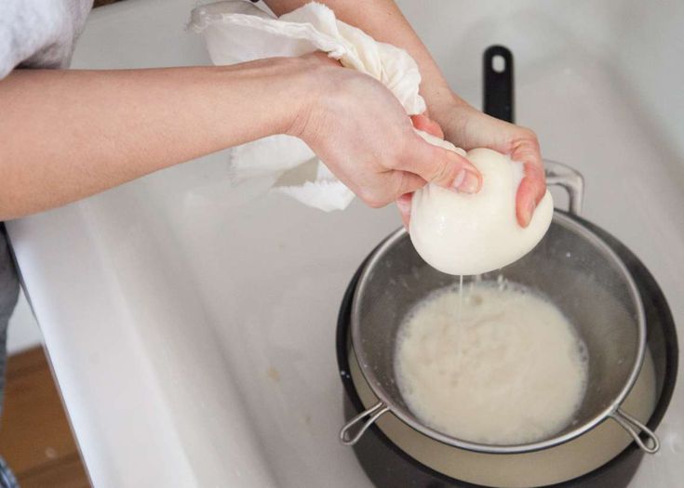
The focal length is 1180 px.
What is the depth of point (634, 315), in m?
0.82
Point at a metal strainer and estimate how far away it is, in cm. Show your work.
Pixel: (538, 270)
Endpoints: (351, 329), (641, 315)
Span in the image = √((641 - 351)² + (329 - 315)²) = 290 px
Real span ≈ 21.0 cm
Depth = focal length × real span / span in the image = 1180 × 21.0 / 290 = 85.4 cm
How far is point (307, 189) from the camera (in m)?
0.81
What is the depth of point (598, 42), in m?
1.05
